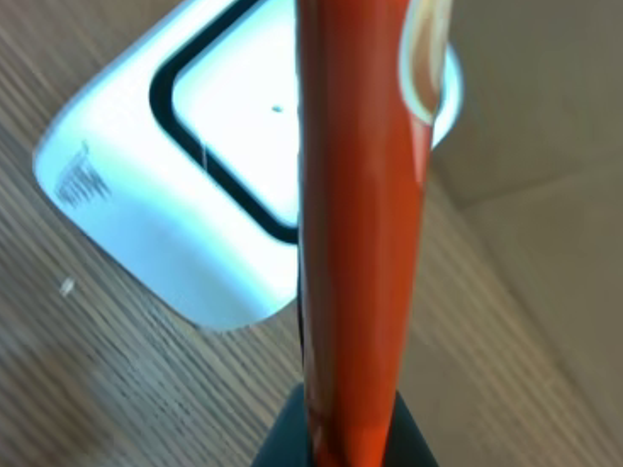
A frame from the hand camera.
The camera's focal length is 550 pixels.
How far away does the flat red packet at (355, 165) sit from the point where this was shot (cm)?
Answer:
5.4 centimetres or so.
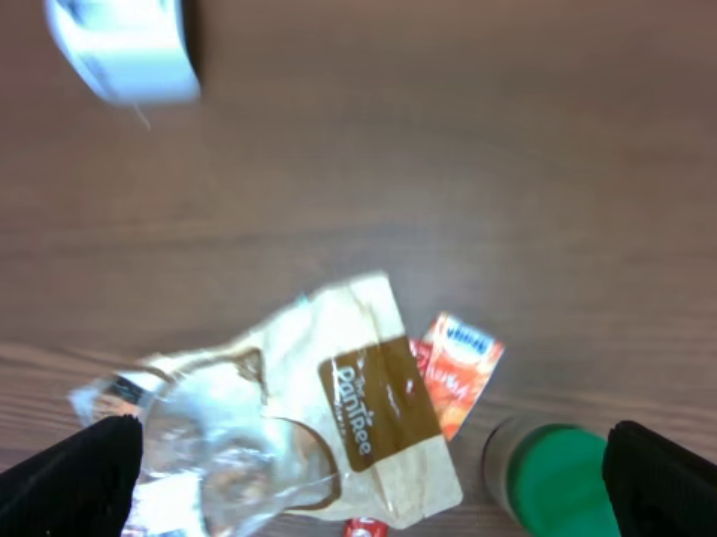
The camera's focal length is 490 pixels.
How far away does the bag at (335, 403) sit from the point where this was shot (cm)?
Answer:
29.3 centimetres or so.
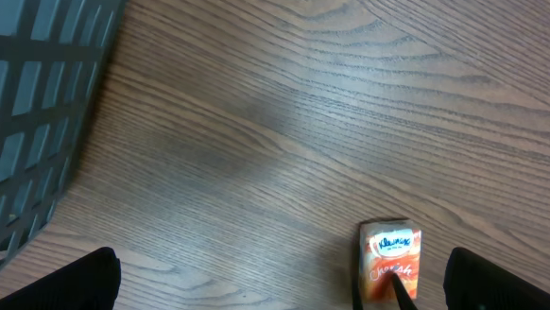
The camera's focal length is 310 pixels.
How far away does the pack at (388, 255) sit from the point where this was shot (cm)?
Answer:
28.0 centimetres or so.
